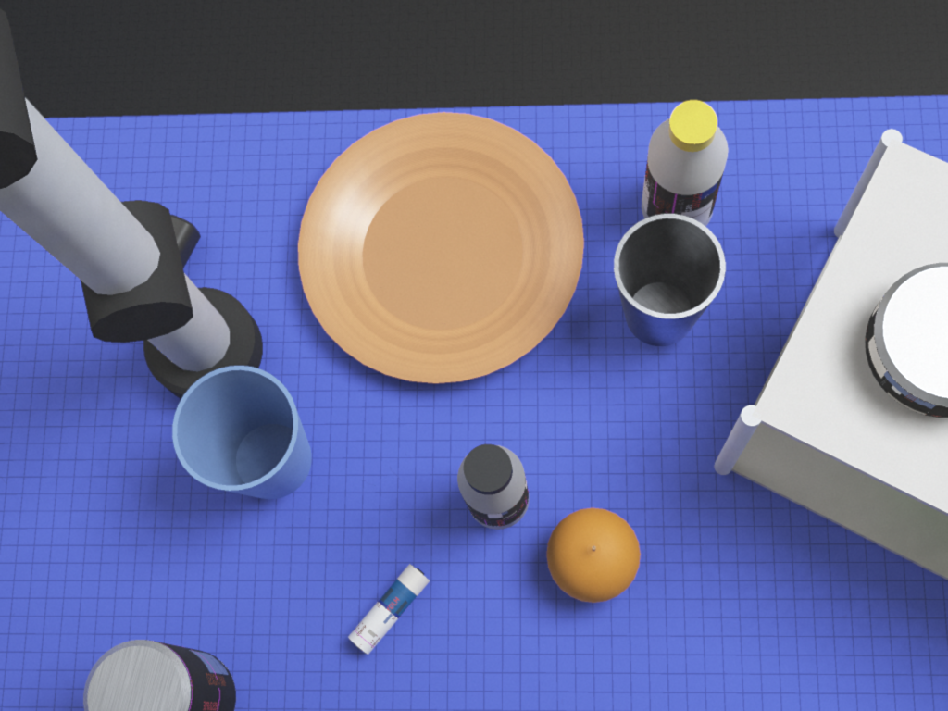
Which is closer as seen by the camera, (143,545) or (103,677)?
(103,677)

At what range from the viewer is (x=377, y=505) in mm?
957

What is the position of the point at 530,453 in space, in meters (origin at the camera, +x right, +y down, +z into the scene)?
(0.040, 0.069, 0.958)

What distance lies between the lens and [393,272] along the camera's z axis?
0.997 metres

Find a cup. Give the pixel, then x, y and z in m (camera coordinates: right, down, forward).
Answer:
(667, 276), at (0.138, -0.057, 0.969)

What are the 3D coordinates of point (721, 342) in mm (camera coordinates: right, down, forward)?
(177, -10, 969)

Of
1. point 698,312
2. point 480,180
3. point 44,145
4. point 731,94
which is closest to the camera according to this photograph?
point 44,145

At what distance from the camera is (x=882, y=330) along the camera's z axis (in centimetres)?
76.3

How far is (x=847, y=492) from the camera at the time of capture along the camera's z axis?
0.929m

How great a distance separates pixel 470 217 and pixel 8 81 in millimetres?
468

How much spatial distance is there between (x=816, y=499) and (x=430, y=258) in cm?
32.3

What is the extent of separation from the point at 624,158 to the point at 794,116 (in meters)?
0.131

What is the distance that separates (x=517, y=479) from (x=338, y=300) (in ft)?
0.698

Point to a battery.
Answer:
(389, 608)

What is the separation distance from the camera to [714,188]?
91.8 centimetres

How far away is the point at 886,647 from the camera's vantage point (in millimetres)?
906

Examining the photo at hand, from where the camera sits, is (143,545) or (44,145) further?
(143,545)

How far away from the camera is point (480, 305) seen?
98.6 cm

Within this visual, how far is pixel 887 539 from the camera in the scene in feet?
3.014
